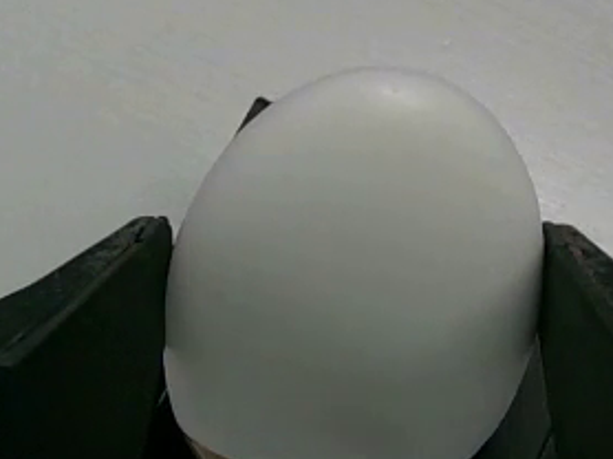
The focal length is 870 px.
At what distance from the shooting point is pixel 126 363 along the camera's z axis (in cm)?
12.7

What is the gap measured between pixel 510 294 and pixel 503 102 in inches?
8.42

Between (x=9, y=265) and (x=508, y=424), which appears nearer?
(x=508, y=424)

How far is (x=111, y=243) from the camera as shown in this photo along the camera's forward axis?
13.7cm

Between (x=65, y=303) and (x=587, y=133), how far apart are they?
271 millimetres

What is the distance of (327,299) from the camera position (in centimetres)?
13.8

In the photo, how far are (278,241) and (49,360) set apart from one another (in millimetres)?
46

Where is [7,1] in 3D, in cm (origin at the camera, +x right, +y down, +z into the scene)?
(-12.2, -9.4, 35.8)

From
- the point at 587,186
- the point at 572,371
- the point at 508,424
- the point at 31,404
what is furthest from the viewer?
the point at 587,186

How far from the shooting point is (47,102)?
1.152 feet

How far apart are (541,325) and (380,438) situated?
3.2cm

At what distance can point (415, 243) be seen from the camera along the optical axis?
13.5 centimetres

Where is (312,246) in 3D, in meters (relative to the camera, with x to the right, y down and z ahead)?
(0.001, 0.002, 0.136)

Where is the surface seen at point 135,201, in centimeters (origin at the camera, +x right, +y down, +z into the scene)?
(-6.5, -1.1, 34.3)

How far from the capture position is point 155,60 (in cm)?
35.1

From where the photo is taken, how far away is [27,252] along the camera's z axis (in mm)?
343

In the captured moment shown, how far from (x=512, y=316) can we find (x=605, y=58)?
9.13 inches

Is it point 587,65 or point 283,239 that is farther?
point 587,65

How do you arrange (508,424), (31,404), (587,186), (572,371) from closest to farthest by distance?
(31,404)
(572,371)
(508,424)
(587,186)

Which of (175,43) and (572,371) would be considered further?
(175,43)

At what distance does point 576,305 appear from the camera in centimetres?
11.5

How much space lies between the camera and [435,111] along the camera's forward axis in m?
0.135
